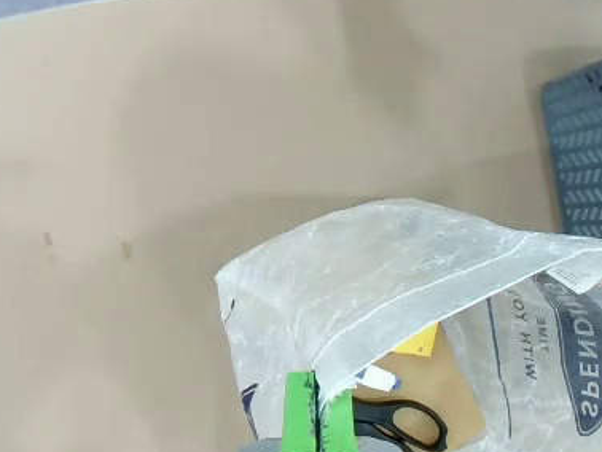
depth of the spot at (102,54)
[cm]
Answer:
40.2 cm
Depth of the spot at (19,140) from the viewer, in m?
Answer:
0.382 m
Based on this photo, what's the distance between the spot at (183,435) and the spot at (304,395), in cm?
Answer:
31.4 cm
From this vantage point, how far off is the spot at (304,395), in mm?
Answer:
137 mm
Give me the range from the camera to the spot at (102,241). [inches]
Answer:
15.8 in
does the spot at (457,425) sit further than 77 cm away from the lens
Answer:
Nope
